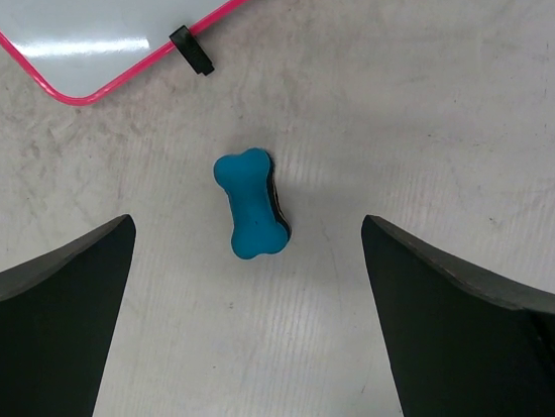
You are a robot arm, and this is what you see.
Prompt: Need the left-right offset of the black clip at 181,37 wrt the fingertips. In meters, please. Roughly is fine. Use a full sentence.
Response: The left-right offset of the black clip at 181,37 with respect to the end effector is 0.04 m to the left.

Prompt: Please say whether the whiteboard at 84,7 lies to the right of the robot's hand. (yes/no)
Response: No.

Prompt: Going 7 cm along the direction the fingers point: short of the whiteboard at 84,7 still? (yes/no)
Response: Yes.

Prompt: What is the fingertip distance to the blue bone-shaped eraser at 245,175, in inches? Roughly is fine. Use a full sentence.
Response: The separation between the fingertips and the blue bone-shaped eraser at 245,175 measures 4 in.

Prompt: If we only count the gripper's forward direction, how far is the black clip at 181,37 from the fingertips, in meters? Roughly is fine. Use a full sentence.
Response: The forward distance from the fingertips along the tool axis to the black clip at 181,37 is 0.15 m.

